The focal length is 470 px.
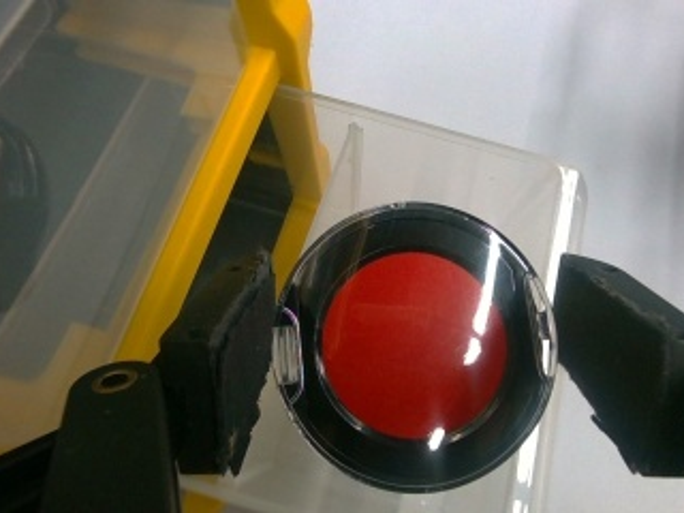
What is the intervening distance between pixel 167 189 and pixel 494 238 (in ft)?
0.270

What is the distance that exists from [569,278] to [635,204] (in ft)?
0.658

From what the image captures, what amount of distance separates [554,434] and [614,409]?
0.153 meters

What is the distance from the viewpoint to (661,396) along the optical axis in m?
0.063

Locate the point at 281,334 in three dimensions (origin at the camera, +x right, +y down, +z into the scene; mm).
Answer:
(-11, 14, 86)

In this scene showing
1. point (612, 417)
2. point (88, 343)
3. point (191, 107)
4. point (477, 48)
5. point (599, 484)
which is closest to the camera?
point (612, 417)

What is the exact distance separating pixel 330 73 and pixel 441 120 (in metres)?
0.077

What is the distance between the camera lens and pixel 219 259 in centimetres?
22.8

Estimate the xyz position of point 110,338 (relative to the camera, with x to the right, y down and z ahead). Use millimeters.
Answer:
(-53, 19, 110)

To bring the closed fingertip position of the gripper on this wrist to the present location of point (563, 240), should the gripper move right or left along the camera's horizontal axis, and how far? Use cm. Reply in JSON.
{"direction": "right", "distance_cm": 5.0}

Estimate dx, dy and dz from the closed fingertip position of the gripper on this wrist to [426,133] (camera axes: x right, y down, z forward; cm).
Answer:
(1.1, -4.9, 4.2)

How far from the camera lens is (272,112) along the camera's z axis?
16.9 cm

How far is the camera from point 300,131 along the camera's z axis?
17.3cm

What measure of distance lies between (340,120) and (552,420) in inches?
6.45

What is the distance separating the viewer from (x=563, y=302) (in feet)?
0.302

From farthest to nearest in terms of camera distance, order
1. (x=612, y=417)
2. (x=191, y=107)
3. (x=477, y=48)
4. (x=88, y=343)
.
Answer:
(x=477, y=48) > (x=191, y=107) > (x=88, y=343) > (x=612, y=417)

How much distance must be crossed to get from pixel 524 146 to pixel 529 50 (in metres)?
0.073

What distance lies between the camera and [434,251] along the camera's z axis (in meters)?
0.088

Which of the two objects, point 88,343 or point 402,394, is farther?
point 88,343

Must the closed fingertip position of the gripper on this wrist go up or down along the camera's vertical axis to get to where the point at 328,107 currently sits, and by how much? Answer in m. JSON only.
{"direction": "up", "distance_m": 0.058}

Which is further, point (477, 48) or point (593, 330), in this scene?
point (477, 48)

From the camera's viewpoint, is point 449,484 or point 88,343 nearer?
point 449,484

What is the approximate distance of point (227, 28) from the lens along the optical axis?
130 mm

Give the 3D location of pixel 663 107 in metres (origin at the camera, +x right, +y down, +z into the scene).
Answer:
(0.197, -0.091, 0.269)

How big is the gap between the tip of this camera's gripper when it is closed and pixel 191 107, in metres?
0.076

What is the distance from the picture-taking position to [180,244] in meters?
0.122

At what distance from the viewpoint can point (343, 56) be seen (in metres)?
0.298
